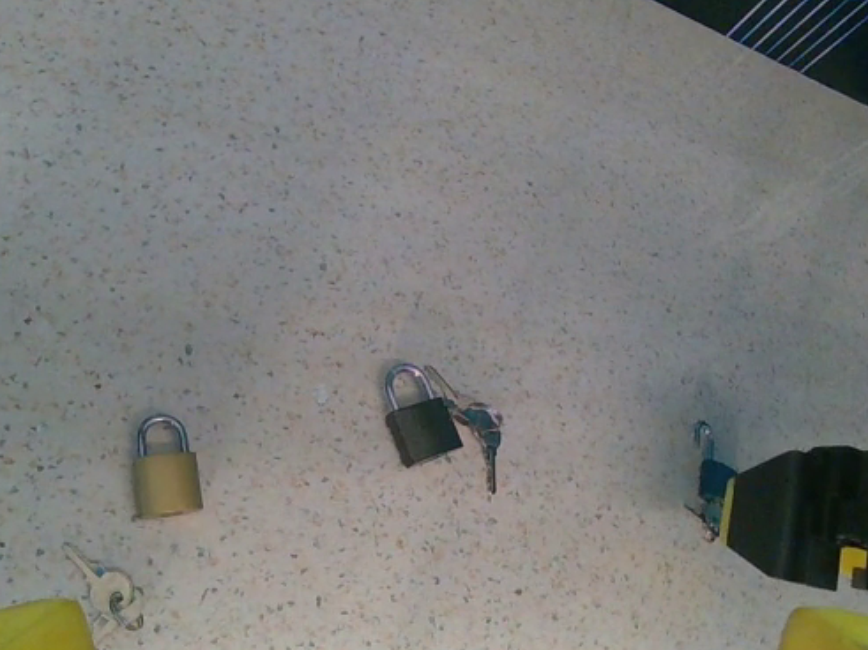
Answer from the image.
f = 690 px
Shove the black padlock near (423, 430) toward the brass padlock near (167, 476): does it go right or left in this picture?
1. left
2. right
1
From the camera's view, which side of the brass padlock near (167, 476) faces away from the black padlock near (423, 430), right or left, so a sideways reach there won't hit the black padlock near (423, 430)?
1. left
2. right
1
